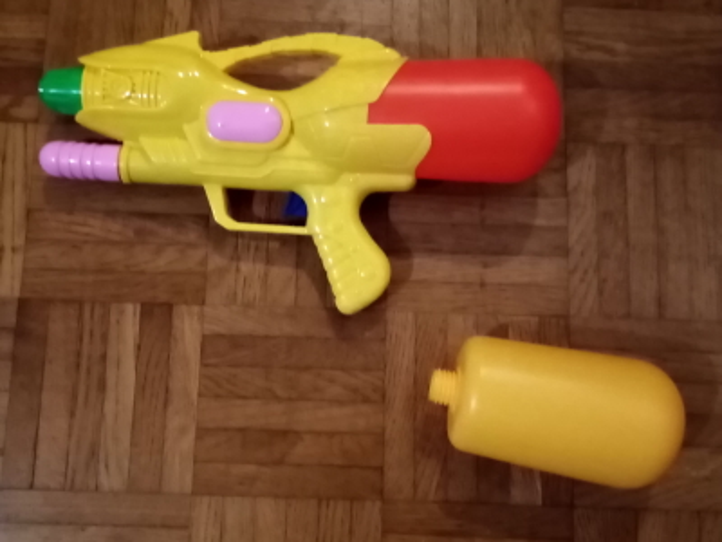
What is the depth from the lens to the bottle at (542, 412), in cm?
38.1
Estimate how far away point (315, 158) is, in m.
0.347
